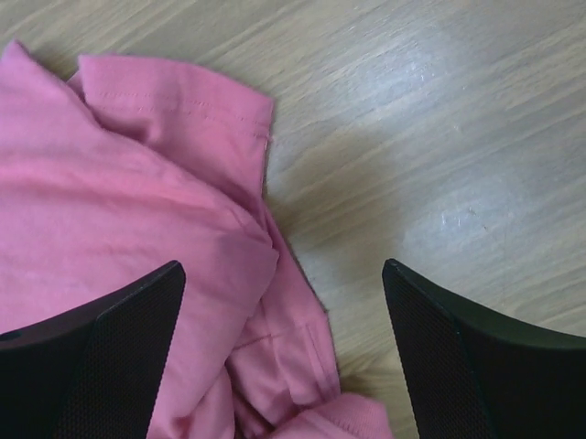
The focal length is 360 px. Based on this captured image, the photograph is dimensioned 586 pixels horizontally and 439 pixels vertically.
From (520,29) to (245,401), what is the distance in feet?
0.78

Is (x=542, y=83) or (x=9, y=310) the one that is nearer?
(x=542, y=83)

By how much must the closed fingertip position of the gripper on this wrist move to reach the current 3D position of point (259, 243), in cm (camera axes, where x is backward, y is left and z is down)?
(-3.4, 1.2, -0.8)

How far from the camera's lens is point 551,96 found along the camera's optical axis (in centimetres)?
16.6

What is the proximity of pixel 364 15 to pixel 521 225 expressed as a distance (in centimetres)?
12.9

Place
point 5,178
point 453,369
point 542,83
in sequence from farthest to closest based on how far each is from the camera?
point 5,178, point 542,83, point 453,369

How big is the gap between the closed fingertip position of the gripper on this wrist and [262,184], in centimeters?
5.9

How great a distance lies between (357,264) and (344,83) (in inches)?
3.70

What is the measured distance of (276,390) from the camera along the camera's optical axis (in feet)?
0.69

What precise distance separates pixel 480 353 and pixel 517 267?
137 millimetres

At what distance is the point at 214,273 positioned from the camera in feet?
0.59

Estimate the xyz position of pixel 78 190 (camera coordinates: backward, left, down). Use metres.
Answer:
(-0.188, 0.115, -0.016)

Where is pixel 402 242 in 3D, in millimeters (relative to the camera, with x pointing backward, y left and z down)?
(-190, -57, 11)

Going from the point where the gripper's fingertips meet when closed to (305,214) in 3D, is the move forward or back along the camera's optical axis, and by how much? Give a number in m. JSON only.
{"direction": "forward", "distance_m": 0.045}

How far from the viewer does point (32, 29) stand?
191mm

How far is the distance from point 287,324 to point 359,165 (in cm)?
9.8

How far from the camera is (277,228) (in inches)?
7.76

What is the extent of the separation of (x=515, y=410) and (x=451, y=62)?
156mm

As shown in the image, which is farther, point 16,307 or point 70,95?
point 16,307

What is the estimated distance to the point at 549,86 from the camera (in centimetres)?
16.5

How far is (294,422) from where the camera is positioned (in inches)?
7.72

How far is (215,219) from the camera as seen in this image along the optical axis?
18.2cm

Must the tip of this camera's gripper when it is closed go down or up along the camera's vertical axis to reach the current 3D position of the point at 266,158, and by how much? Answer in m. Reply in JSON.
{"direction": "up", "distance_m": 0.053}

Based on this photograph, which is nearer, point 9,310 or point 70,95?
point 70,95

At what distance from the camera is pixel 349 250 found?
0.20 metres

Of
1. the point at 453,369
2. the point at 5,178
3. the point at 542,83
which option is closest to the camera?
the point at 453,369

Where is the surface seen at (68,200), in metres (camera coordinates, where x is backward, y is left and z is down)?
(-0.190, 0.121, -0.011)
